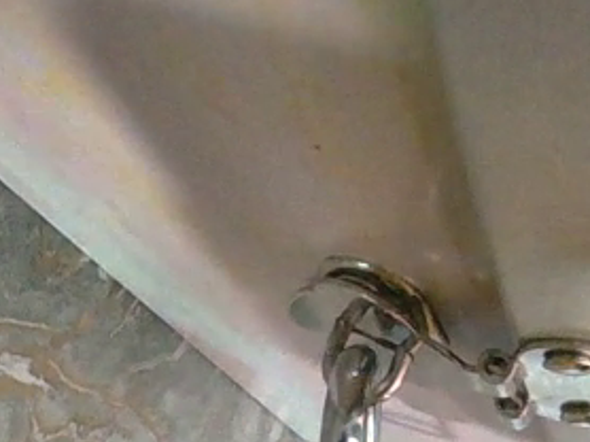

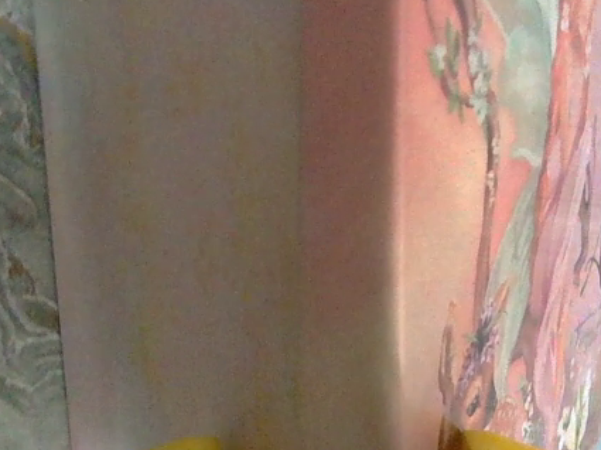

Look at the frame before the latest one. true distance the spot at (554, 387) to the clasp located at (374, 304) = 2 centimeters.
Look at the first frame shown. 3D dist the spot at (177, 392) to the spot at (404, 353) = 8 centimeters.
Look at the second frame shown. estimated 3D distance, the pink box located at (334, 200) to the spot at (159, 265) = 4 centimeters.
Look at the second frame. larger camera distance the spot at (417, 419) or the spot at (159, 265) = The spot at (159, 265).
